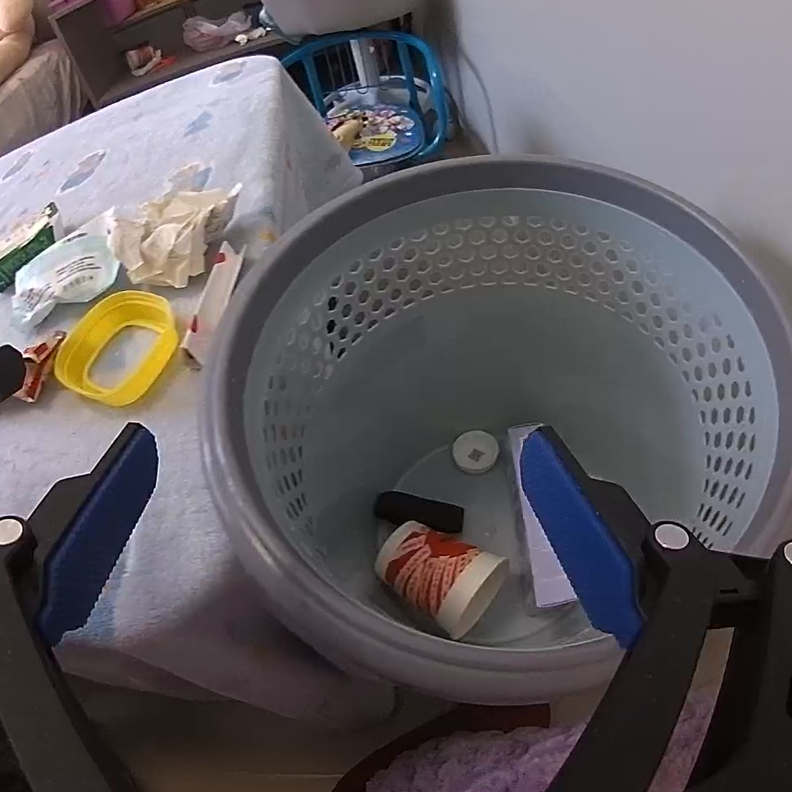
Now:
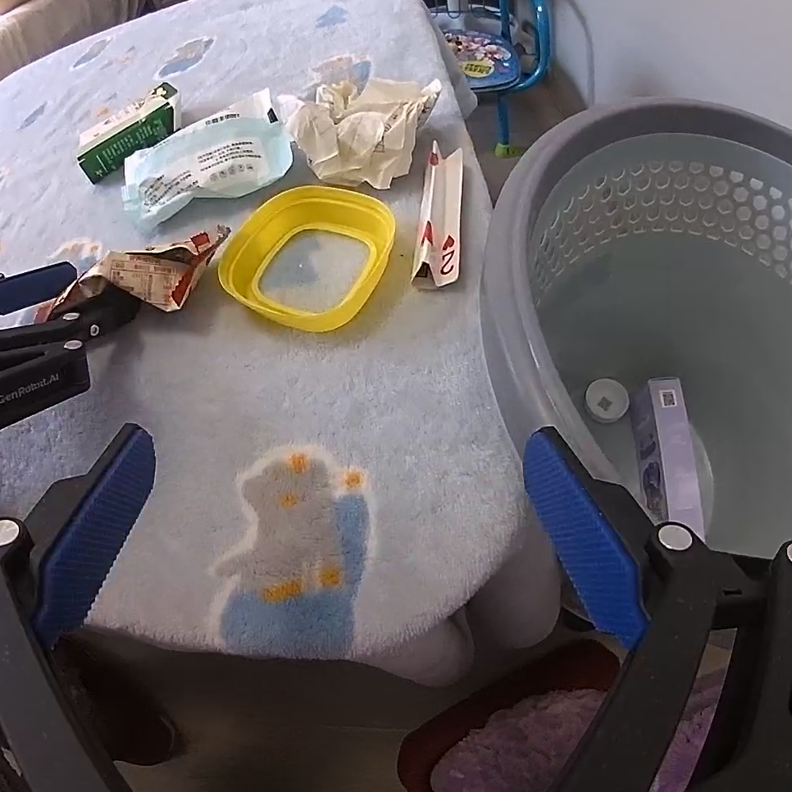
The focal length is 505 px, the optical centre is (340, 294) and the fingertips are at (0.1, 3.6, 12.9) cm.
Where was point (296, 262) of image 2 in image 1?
[114, 352]
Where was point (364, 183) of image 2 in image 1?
[166, 284]
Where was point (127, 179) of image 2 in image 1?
[16, 290]
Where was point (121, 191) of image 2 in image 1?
[13, 299]
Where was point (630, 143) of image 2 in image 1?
[406, 211]
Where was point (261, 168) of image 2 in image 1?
[100, 277]
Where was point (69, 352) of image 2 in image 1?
out of view
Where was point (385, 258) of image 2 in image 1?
[172, 345]
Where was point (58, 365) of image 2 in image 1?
out of view
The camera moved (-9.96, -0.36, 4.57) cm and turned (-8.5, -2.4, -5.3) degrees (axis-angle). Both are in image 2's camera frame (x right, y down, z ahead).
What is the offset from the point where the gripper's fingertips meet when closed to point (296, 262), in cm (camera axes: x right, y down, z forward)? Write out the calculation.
In image 1: (114, 352)
Lens distortion: too large to triangulate
Estimated depth ~ 23.3 cm
Right of the camera = (x - centre x) * depth / focal length = (296 - 340) * 23.3 / 505 = -2.0 cm
Down from the camera = (y - centre y) * depth / focal length = (262 - 294) * 23.3 / 505 = -1.5 cm
Offset = (right, down, depth) - fingertips = (-2.0, -1.5, 23.3) - (0.1, 3.6, 12.9) = (-2.1, -5.1, 10.4) cm
Is that point where the fingertips would close? no
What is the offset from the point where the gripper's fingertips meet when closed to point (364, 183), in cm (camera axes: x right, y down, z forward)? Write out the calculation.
In image 1: (166, 284)
Lens distortion: small
Corrected for the turn = (166, 284) rotated by (8.5, 2.4, 5.3) degrees = (192, 194)
Disparity in x = 192 - 364 = -172 px
Pixels from centre = 192 - 340 = -148 px
Depth = (focal length * move right - pixels from centre * move ahead) / disparity = (505 * (-9.96) - (-148) * 4.57) / (-172) = (-5029.8 - (-676.36)) / (-172) = -4353.44 / (-172) = 25.3 cm
Right of the camera = (x - centre x) * depth / focal length = (364 - 340) * 25.3 / 505 = 1.2 cm
Down from the camera = (y - centre y) * depth / focal length = (183 - 294) * 25.3 / 505 = -5.6 cm
Offset = (right, down, depth) - fingertips = (1.2, -5.6, 25.3) - (0.1, 3.6, 12.9) = (1.1, -9.2, 12.4) cm
Is that point where the fingertips would close? no
